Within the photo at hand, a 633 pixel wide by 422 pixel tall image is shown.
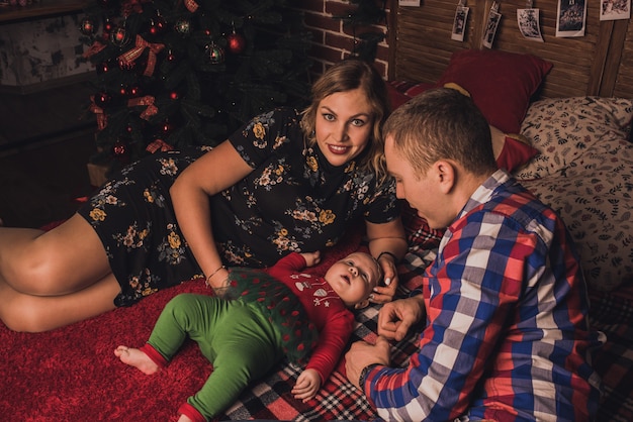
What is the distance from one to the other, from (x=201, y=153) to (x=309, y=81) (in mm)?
1865

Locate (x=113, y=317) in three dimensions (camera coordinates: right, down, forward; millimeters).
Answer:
(-687, 361, 1890)

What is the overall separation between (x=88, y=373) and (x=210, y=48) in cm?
171

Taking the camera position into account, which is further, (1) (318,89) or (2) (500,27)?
(2) (500,27)

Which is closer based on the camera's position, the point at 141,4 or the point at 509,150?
the point at 509,150

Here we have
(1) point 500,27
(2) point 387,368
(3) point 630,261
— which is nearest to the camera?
(2) point 387,368

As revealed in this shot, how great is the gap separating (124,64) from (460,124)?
209cm

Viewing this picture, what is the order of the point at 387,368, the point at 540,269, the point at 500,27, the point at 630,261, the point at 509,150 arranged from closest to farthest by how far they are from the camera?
the point at 540,269
the point at 387,368
the point at 630,261
the point at 509,150
the point at 500,27

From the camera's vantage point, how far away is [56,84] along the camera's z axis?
5184 millimetres

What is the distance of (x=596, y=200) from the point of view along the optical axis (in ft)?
5.98

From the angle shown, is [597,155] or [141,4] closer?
[597,155]

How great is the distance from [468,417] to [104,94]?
8.05 ft

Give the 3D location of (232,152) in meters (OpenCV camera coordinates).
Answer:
(-0.29, -0.20, 1.90)

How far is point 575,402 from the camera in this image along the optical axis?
43.7 inches

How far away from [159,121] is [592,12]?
203cm

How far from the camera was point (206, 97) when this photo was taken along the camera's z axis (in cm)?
302

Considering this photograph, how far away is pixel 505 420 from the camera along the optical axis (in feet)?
3.62

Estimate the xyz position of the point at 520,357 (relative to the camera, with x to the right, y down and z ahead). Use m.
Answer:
(0.41, 0.30, 1.12)

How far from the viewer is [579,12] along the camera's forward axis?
2305 millimetres

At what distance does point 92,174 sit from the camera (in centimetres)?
342

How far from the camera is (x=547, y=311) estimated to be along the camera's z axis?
3.58 feet

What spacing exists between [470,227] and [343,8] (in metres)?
2.64

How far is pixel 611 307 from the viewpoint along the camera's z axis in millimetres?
1778
